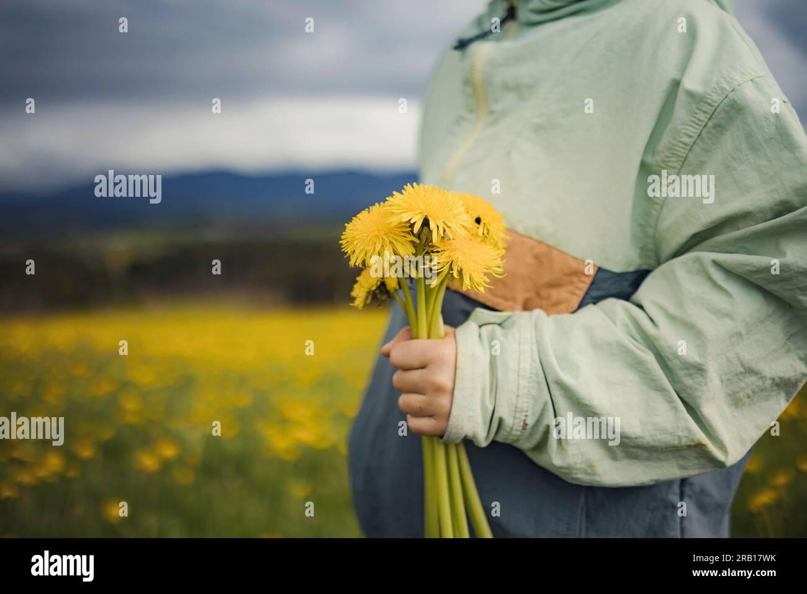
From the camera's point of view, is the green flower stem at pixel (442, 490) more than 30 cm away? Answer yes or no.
Yes

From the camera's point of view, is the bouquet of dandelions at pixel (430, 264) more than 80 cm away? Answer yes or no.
No

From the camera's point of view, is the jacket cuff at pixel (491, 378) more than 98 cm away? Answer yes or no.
No

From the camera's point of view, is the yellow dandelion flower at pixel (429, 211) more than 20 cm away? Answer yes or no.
Yes

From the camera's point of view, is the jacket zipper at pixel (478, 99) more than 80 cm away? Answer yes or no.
No

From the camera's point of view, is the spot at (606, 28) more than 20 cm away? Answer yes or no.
Yes

